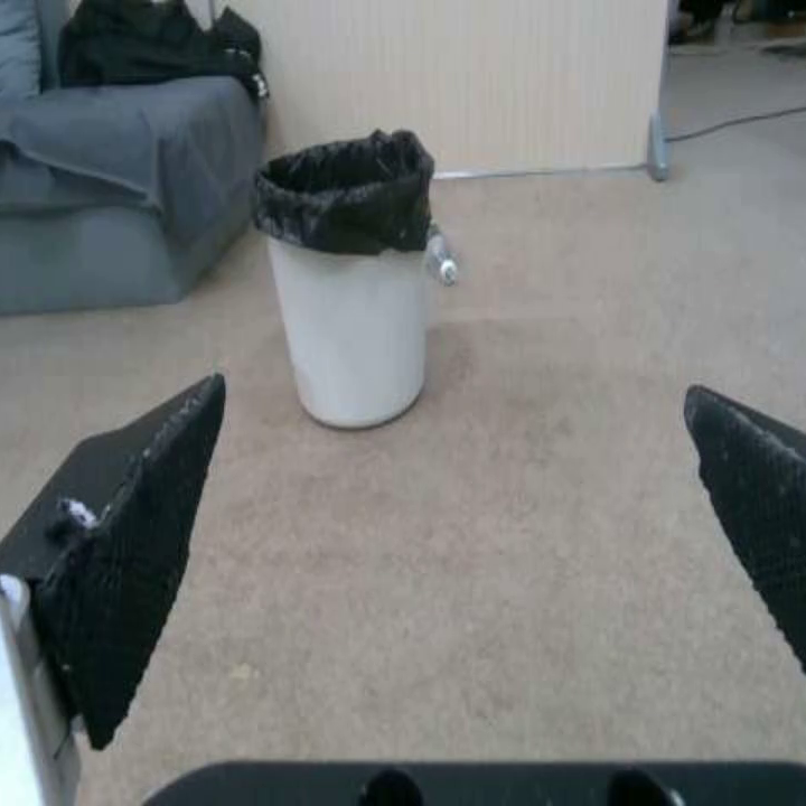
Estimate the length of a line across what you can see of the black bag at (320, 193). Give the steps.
True span ≈ 21.4 cm
Opposite edges: (254, 193), (428, 193)
Span in pixels = 428 − 254 = 174 px
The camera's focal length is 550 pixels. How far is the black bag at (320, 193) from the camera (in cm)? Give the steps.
Depth = focal length × true span / span in pixels = 550 × 21.4 / 174 = 67.6 cm
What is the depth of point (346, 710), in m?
0.47
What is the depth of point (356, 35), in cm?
158.9
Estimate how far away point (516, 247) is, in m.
1.22
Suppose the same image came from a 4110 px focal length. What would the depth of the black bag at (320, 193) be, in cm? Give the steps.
Depth = focal length × true span / span in pixels = 4110 × 21.4 / 174 = 505.5 cm
